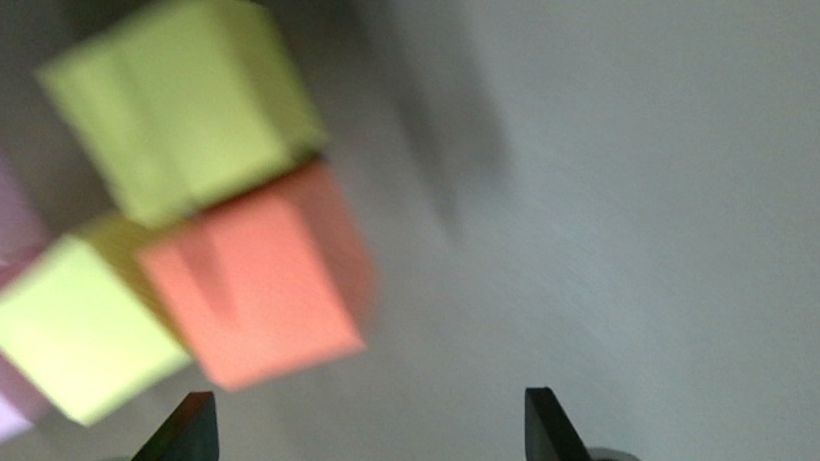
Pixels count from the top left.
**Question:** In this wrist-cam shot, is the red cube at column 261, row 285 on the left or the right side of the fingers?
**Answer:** Left

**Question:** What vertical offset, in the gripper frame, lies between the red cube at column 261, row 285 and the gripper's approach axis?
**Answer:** Up by 32 mm

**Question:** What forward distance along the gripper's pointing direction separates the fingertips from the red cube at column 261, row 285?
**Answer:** 13 mm

